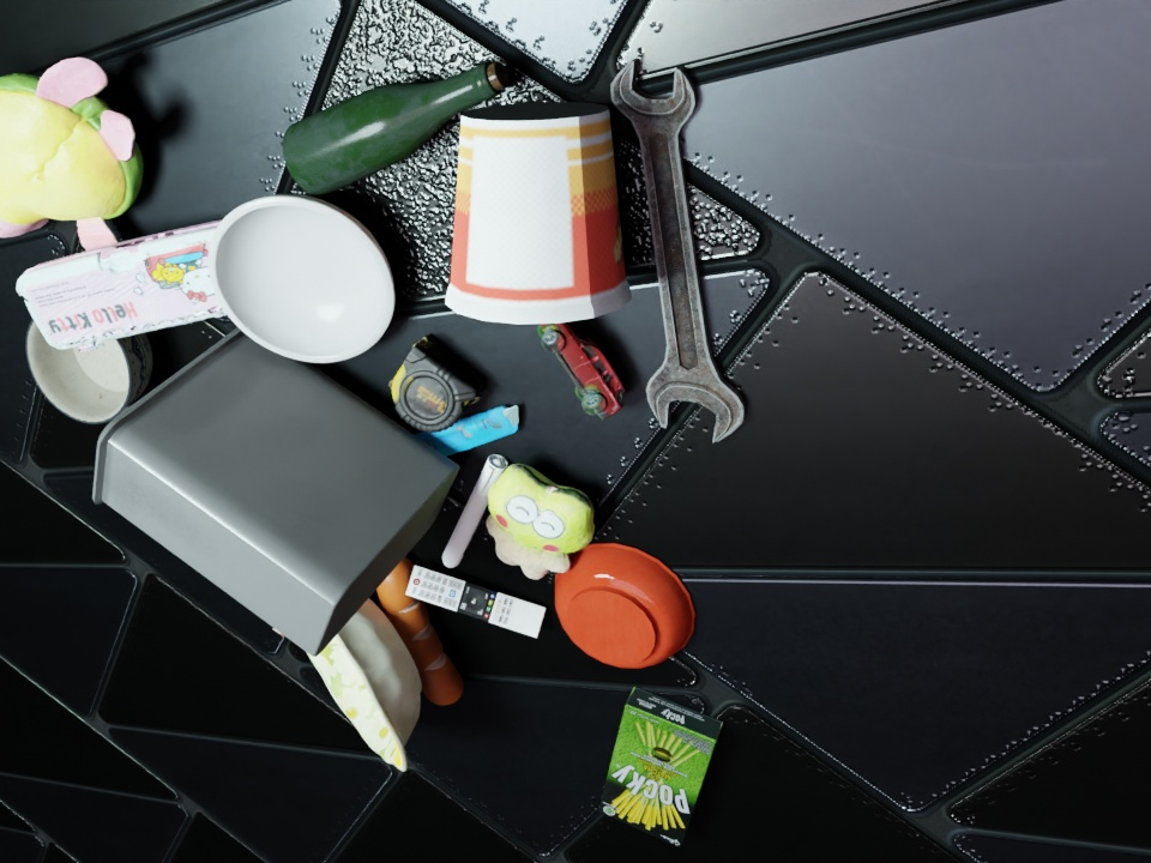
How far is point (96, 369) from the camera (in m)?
0.985
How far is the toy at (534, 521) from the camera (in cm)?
89.8
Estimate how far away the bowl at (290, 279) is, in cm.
86.2
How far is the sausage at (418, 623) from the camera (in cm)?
102.8
